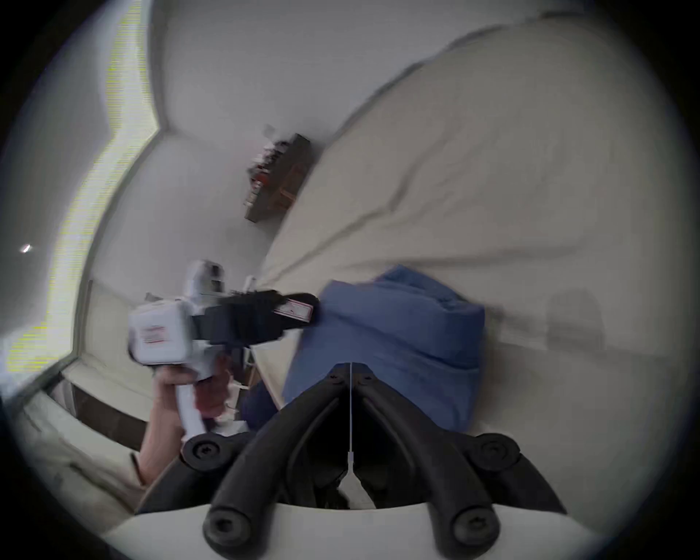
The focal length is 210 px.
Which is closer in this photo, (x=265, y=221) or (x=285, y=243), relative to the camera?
(x=285, y=243)

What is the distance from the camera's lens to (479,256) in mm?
174

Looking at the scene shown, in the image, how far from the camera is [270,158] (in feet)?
4.774

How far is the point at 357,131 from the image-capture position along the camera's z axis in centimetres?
78.7

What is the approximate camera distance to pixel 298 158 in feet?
4.744

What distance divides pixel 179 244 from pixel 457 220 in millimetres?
2420

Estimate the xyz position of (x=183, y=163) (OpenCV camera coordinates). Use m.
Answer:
(-1.871, -1.315, 1.580)

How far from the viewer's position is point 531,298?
122 mm

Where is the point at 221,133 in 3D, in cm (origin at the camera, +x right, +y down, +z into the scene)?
(-132.1, -150.5, 150.6)

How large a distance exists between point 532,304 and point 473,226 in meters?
0.105

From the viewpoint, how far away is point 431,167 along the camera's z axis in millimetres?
283

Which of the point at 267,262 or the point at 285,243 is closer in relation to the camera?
the point at 285,243

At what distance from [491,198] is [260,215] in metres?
2.056

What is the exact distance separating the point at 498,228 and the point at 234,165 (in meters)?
2.603

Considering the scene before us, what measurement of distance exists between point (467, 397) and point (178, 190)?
2664 millimetres

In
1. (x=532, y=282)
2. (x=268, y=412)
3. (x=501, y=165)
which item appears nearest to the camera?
(x=532, y=282)

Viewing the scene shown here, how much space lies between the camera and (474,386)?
0.417 ft

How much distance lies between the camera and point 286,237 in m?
0.894

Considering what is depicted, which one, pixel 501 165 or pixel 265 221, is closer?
pixel 501 165

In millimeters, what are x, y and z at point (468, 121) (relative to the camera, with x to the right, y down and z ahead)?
(204, -273, 247)

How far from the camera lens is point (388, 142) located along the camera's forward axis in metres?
0.460

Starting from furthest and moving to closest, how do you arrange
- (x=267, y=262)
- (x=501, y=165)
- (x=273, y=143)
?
(x=273, y=143) → (x=267, y=262) → (x=501, y=165)

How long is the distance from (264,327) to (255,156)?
231.5 cm
